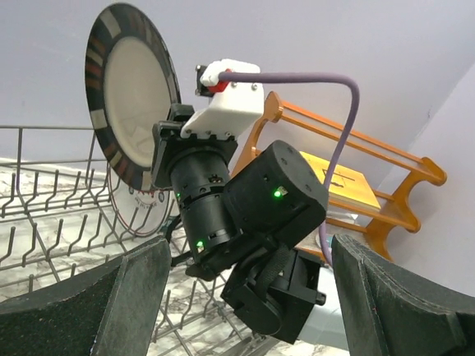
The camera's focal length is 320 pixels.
Operator: Checking alignment with the plate at <130, 80>: does the arm go left or right? Answer in a sentence.
Robot: Aligning the TCP with the plate at <130, 80> requires a shift to the left.
Operator: How much reach is still needed along the approach axis to get level with the plate at <130, 80> in millimeters? A rough figure will do. Answer in a sentence.
Robot: Only counting the approach direction, the plate at <130, 80> is forward of the fingertip plane by 302 mm.
